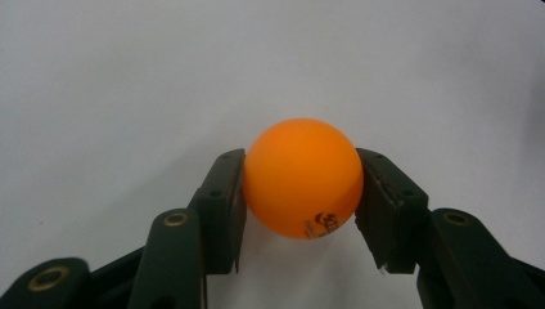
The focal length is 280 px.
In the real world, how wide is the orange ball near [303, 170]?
It's about 3.3 centimetres across.
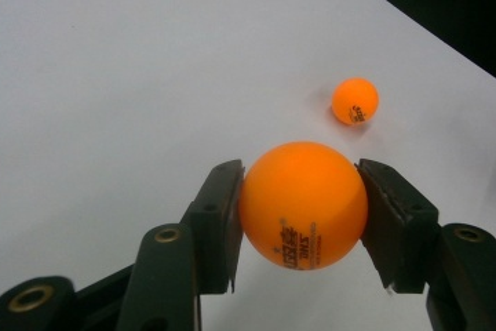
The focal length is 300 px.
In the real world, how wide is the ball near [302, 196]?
It's about 3.5 centimetres across.
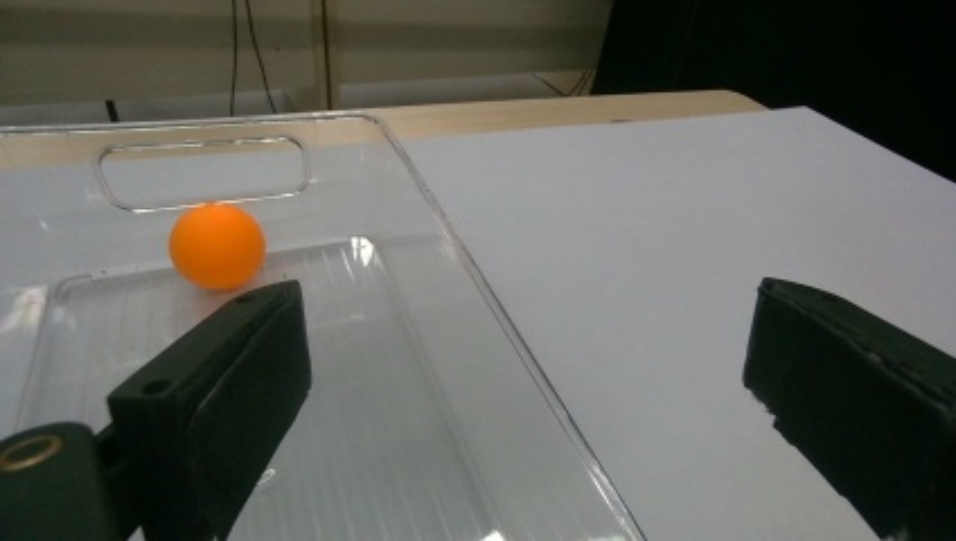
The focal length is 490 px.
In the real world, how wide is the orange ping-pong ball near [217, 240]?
It's about 4.1 centimetres across.
